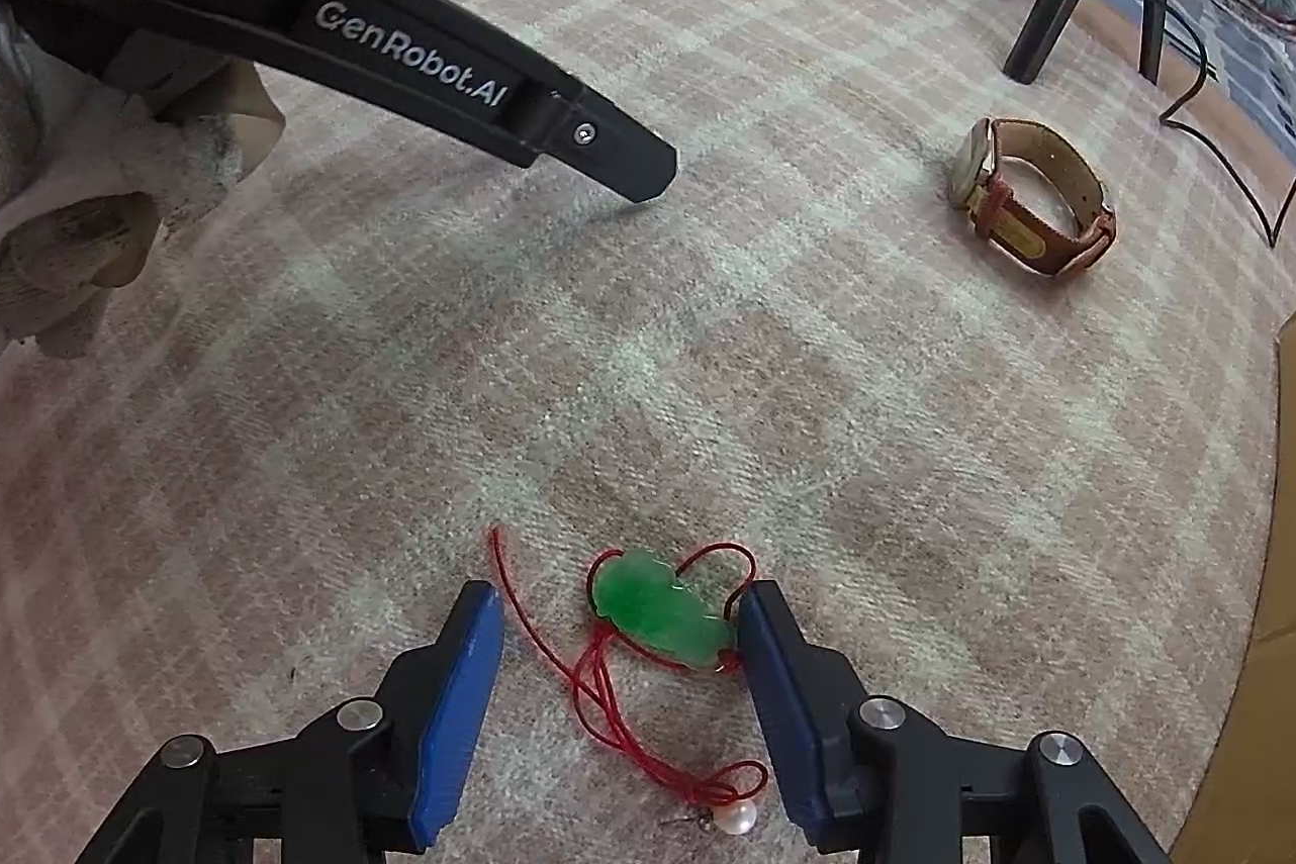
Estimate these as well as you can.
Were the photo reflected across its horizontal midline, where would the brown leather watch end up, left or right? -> Right
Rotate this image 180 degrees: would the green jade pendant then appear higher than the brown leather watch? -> Yes
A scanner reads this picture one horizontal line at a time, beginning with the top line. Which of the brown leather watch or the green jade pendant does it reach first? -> The brown leather watch
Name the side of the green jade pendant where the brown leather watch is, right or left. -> Right
